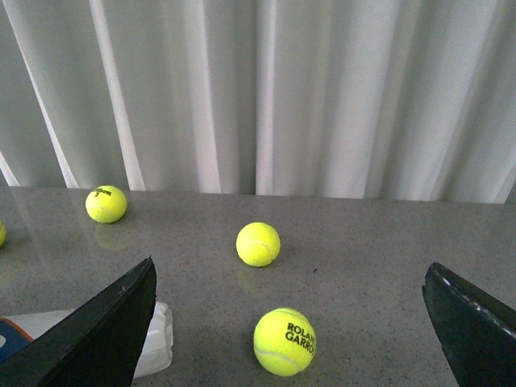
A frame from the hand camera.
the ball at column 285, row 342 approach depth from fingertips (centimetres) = 13.5
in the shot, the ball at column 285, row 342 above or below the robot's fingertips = below
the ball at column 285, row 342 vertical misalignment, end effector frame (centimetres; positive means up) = -22.4
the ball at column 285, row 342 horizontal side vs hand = right
